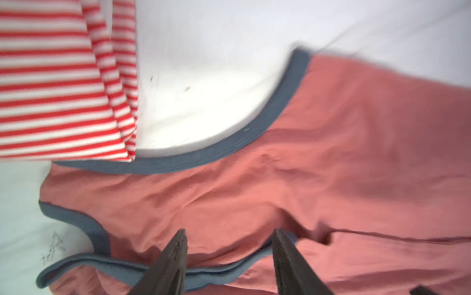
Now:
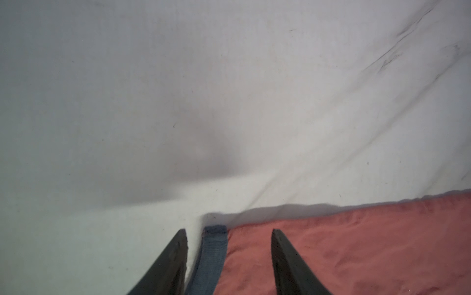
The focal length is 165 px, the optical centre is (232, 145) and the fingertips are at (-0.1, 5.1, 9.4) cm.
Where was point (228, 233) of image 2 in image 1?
[310, 59]
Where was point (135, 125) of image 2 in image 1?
out of view
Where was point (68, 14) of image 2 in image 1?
out of view
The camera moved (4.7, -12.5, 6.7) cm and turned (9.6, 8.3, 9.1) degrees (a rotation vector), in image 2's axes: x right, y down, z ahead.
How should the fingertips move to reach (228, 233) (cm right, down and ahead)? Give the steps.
In image 1: (310, 59)
Lens distortion: small, but non-square pixels can throw off triangulation
Depth by eye ~ 12.9 cm
Right of the camera ~ -0.3 cm
Down from the camera ~ 6.4 cm
From the fingertips = (right, down, depth) - fingertips = (-0.3, 6.4, 12.9) - (-0.1, 5.1, 9.4) = (-0.2, 1.3, 3.5) cm
Would the fingertips close on that exact spot? no
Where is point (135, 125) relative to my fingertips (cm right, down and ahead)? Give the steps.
In image 1: out of view, so can't triangulate
Depth by eye ~ 10.8 cm
Right of the camera = (x - centre x) * depth / focal length = (135 - 232) * 10.8 / 165 = -6.3 cm
Down from the camera = (y - centre y) * depth / focal length = (125 - 145) * 10.8 / 165 = -1.3 cm
From the fingertips = (right, down, depth) - fingertips = (-6.3, -1.3, 10.8) - (-0.1, 5.1, 9.4) = (-6.2, -6.4, 1.4) cm
Would the fingertips close on that exact spot? no
